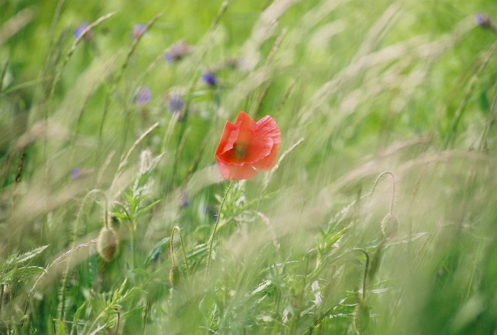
the green seed pod at pixel 107,243 max extent	2.4 centimetres
width of the red poppy flower	5.0 centimetres
depth at the green seed pod at pixel 107,243	48.4 centimetres
the thin plant stem at pixel 74,241_width	0.2 centimetres
